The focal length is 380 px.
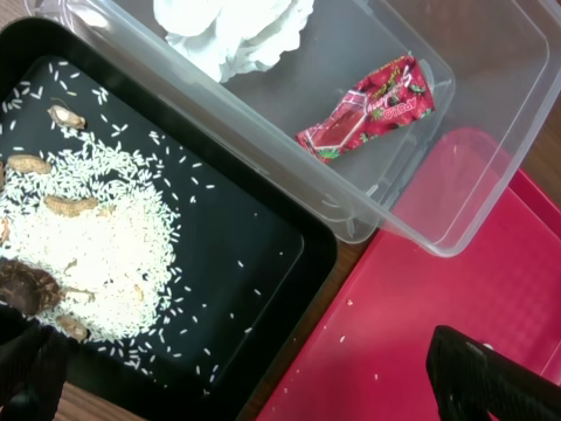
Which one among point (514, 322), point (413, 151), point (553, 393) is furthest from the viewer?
point (514, 322)

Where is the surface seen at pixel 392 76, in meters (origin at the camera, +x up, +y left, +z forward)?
(0.113, -0.093, 0.328)

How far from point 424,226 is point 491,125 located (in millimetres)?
93

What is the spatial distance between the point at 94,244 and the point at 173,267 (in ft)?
0.200

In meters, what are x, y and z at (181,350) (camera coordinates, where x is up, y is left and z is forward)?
(-0.112, 0.080, 0.298)

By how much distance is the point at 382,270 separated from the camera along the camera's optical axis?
0.360m

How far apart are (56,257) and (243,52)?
0.199 m

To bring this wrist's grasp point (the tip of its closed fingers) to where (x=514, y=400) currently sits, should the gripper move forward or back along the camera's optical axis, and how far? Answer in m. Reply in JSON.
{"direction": "back", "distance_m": 0.027}

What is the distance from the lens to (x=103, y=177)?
0.267m

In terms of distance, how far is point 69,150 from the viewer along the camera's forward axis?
0.257 meters

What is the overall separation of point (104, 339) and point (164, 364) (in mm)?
51

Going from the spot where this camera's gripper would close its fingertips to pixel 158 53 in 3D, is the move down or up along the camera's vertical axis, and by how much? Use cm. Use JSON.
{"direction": "up", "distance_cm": 12.0}

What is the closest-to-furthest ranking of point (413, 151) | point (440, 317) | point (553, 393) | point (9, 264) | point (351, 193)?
point (553, 393), point (351, 193), point (9, 264), point (413, 151), point (440, 317)

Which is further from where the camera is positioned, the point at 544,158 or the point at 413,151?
the point at 544,158

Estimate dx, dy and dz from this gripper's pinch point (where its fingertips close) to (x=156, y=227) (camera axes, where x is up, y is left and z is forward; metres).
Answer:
(0.021, 0.086, 0.188)

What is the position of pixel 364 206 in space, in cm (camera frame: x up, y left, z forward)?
(0.2, -5.0, 23.7)

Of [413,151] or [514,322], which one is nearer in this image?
[413,151]

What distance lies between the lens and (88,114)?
0.853ft

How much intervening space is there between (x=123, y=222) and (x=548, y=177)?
17.16 inches

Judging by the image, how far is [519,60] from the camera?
0.301m

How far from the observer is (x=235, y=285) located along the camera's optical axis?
310 mm

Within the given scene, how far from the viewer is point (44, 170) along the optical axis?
0.252 m

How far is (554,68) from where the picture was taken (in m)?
0.277

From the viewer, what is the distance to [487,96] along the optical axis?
317 millimetres

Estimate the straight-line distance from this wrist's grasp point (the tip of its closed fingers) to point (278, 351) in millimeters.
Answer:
207

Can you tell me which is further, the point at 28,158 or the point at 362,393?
the point at 362,393

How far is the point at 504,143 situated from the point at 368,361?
0.723 feet
